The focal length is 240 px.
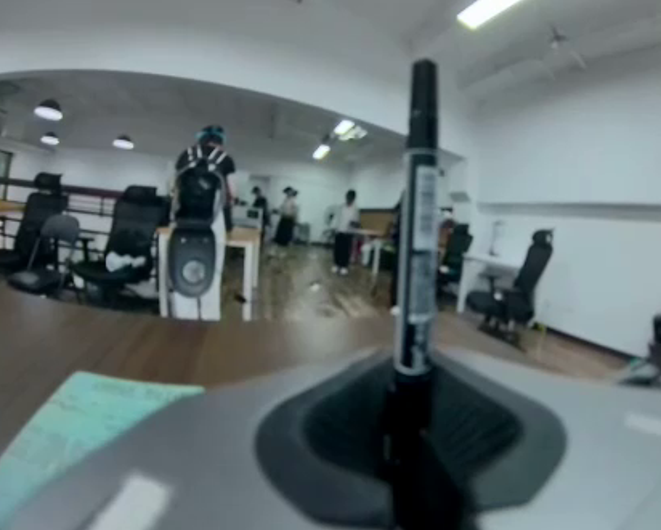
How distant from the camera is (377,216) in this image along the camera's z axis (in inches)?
201.01

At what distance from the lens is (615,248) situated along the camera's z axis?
127.8 centimetres

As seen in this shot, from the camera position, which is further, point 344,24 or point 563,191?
point 344,24

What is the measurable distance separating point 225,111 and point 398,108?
4.531 meters

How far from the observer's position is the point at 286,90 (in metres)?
2.127

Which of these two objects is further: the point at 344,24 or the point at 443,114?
the point at 443,114

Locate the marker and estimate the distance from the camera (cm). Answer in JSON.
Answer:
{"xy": [417, 203], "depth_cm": 8.1}

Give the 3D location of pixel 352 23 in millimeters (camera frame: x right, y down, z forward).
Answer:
(56, -2830, 2059)

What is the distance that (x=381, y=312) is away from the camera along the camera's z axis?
259.7 centimetres

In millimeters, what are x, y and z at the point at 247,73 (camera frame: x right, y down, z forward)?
(-934, -1820, 1996)

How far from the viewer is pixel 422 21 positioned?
178.1cm

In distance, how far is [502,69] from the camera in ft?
5.727

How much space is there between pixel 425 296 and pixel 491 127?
3.693 m

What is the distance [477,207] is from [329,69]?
264.2 centimetres

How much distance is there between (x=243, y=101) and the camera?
4.603 metres

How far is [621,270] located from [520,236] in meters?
1.238

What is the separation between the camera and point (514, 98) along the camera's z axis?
204.2 centimetres

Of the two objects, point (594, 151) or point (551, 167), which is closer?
point (594, 151)
